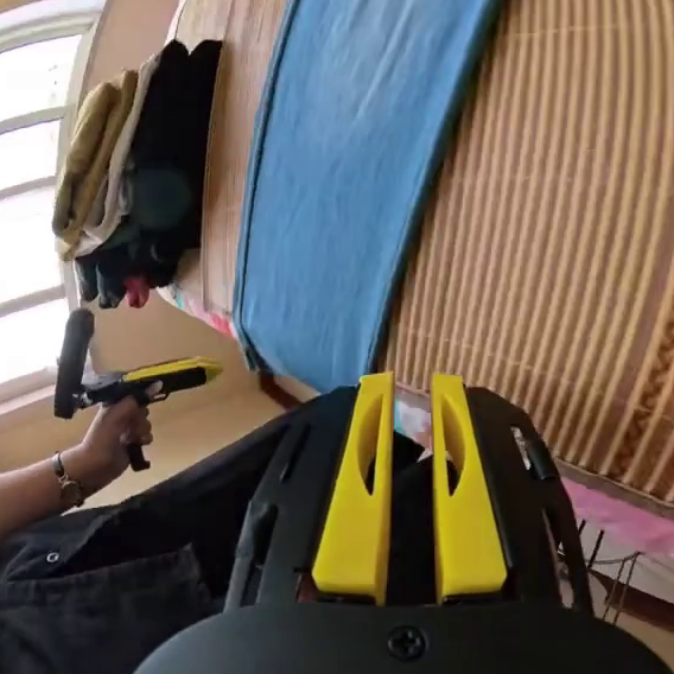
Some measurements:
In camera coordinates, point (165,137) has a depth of 40.4 cm.
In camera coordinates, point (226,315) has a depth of 41.9 cm.
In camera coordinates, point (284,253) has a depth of 28.4 cm.
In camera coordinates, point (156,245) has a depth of 46.0 cm.
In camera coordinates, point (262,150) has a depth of 28.6 cm.
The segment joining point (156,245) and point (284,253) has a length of 29.3 cm.
